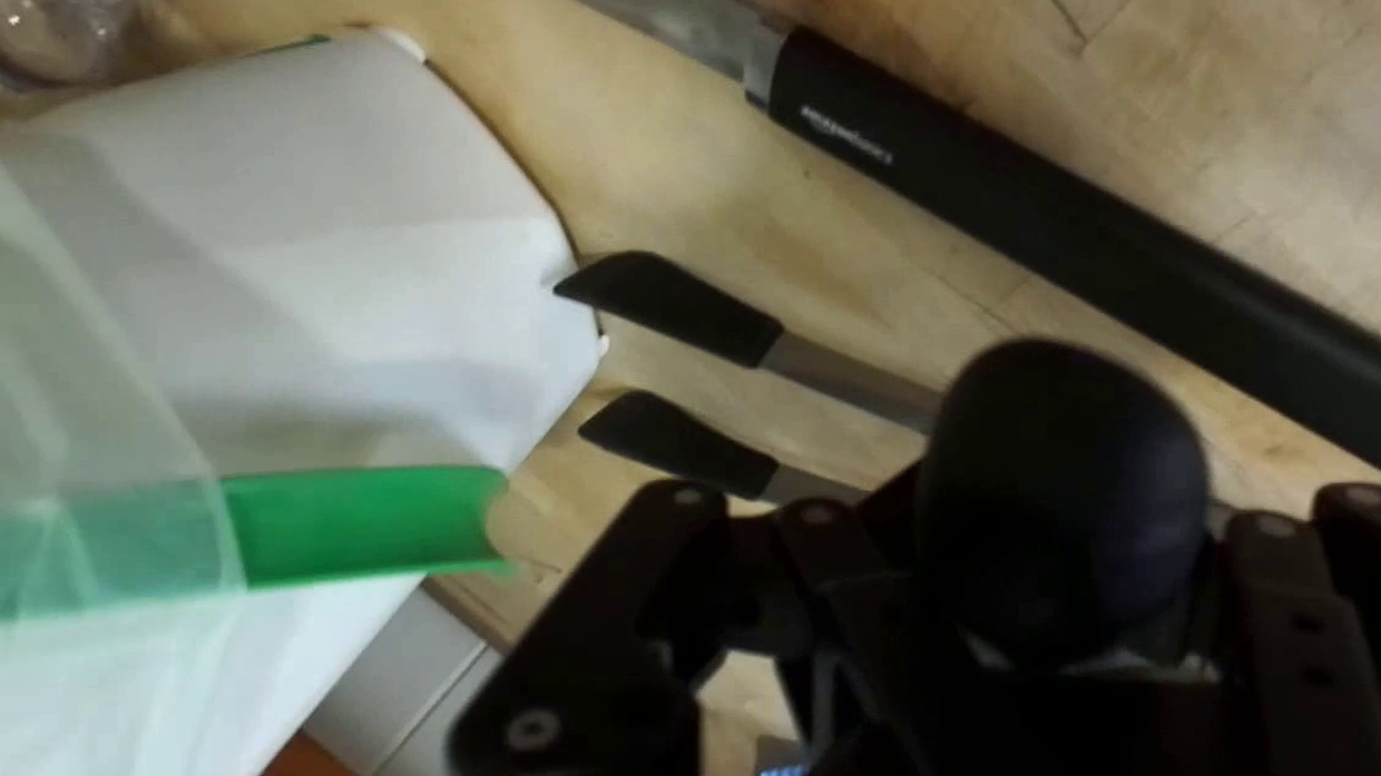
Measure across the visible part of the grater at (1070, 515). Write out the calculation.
Actual size ≈ 3.6 cm
Endpoints: (925, 451), (1193, 570)
Size in pixels = √((1193 − 925)² + (570 − 451)²) = 293 px
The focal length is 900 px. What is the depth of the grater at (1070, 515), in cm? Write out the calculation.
Distance from the camera = focal length × actual size / size in pixels = 900 × 3.6 / 293 = 11.1 cm
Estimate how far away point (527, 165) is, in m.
0.313
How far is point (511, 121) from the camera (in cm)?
30.4
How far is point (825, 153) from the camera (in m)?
0.248
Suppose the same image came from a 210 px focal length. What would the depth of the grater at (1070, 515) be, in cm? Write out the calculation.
Distance from the camera = focal length × actual size / size in pixels = 210 × 3.6 / 293 = 2.6 cm
